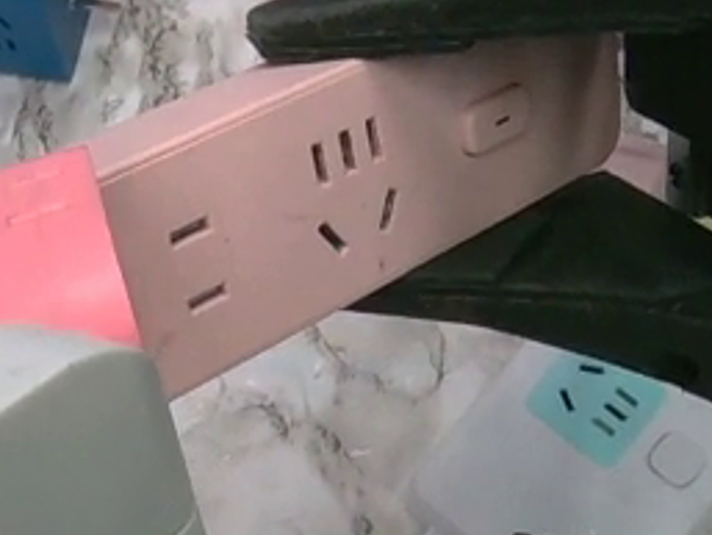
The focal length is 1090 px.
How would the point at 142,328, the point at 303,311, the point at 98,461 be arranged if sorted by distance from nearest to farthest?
the point at 98,461
the point at 142,328
the point at 303,311

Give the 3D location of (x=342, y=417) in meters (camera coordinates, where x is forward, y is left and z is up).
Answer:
(0.378, 0.005, -0.052)

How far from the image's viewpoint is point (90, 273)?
13.0cm

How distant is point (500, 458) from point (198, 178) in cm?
19.2

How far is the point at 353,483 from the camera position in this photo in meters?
0.37

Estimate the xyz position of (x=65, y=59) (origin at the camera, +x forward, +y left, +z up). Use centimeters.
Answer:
(40.9, 10.9, 7.7)

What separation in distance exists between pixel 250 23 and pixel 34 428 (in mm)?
129

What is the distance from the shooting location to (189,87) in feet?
1.39

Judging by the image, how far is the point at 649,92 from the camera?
0.784 ft

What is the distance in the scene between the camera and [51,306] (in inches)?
4.94

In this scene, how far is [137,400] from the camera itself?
104 mm

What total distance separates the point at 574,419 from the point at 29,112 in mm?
231

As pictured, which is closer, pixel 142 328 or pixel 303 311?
pixel 142 328

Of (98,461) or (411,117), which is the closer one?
(98,461)

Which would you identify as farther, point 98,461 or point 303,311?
point 303,311

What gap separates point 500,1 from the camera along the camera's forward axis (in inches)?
7.37

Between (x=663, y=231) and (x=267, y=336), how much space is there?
0.08 meters

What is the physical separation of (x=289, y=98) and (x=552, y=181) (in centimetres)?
7.0

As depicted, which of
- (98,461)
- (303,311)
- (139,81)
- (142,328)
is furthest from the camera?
(139,81)

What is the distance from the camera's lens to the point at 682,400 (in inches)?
14.03

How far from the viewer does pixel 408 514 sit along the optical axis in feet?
1.20

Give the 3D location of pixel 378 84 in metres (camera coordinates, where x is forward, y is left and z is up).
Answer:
(0.204, -0.003, 0.032)

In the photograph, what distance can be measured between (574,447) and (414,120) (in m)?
0.17
